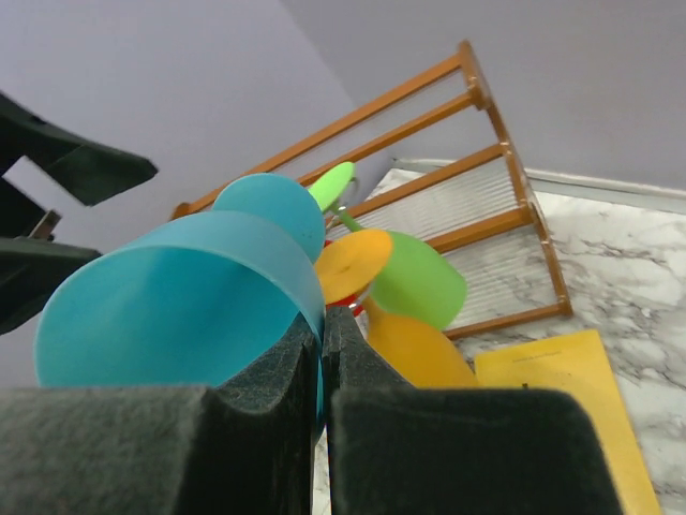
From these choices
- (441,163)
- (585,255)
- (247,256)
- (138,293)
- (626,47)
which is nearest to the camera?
(247,256)

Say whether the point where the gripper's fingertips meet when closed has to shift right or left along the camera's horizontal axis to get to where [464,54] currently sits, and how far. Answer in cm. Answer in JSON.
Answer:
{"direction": "right", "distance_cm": 13.0}

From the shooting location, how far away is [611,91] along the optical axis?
0.503 metres

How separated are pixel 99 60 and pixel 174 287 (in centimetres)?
66.5

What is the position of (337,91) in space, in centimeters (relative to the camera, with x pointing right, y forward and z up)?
(-1.7, 89.2, 35.5)

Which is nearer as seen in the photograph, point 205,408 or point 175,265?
point 205,408

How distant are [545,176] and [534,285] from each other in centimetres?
21.5

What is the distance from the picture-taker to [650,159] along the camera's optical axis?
54.3cm

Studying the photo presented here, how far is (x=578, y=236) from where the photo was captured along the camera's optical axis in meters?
0.585

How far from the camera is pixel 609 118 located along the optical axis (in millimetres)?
535

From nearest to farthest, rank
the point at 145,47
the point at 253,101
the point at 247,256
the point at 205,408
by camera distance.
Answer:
1. the point at 205,408
2. the point at 247,256
3. the point at 145,47
4. the point at 253,101

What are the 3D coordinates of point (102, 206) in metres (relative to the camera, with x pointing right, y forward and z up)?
(-0.412, 0.710, 0.090)

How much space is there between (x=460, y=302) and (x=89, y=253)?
1.010ft

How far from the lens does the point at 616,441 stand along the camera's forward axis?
409 mm

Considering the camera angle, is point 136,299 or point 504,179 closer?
point 136,299

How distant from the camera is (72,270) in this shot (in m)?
0.227

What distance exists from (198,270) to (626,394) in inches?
18.26

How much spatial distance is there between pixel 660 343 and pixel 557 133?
1.053 ft

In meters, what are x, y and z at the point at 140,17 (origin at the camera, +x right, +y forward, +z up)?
(-0.328, 0.671, 0.389)

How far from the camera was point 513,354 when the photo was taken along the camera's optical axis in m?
0.521

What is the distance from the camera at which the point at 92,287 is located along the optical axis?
0.426ft

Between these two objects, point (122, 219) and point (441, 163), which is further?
point (441, 163)

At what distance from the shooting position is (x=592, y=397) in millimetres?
444

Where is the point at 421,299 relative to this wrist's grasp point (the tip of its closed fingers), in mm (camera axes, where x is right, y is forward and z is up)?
(77, 236, -19)

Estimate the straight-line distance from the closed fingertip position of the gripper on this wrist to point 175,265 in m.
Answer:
0.064

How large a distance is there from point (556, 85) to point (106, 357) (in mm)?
601

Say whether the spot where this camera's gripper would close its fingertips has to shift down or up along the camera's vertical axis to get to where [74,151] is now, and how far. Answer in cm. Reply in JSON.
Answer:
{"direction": "up", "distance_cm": 9.1}
